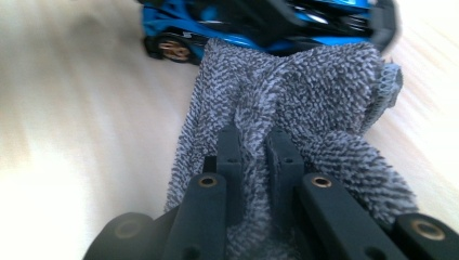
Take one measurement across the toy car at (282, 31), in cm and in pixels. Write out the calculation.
Physical span ≈ 14.3 cm
Endpoints: (144, 31), (395, 31)
Span in the image = 395 − 144 = 251 px
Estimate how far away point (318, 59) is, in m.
0.095
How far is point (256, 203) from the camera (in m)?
0.083
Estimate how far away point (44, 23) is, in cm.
17.2
